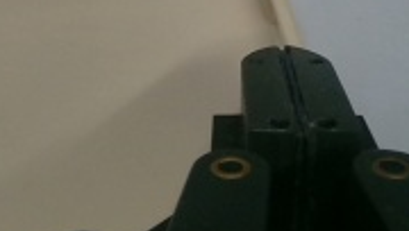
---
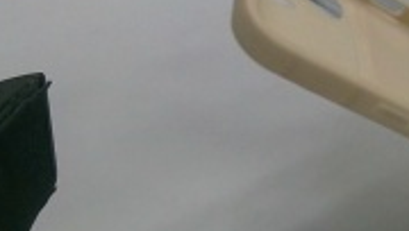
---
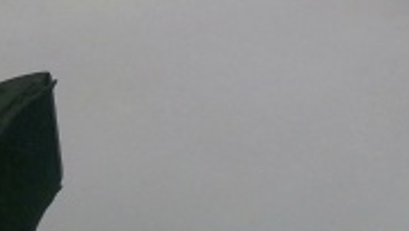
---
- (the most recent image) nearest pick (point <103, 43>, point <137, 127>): Point <137, 127>.
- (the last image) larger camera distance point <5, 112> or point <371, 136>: Point <371, 136>.
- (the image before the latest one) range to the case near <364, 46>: 191 mm.
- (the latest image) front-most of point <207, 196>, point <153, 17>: Point <207, 196>.
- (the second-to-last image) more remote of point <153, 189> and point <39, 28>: Point <39, 28>.
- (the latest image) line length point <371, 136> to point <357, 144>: 9 mm.
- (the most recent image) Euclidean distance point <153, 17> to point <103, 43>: 50 mm.
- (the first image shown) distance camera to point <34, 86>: 108 mm.
